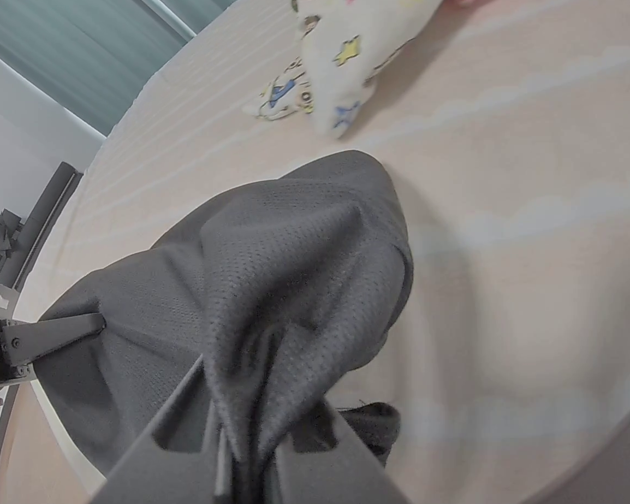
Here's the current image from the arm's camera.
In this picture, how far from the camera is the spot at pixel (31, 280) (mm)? approx. 674 mm
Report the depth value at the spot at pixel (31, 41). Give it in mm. approx. 1022 mm
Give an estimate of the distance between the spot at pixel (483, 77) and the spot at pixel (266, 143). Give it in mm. approx. 184 mm
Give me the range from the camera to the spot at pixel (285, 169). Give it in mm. approx. 218 mm
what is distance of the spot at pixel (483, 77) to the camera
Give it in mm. approx. 151 mm
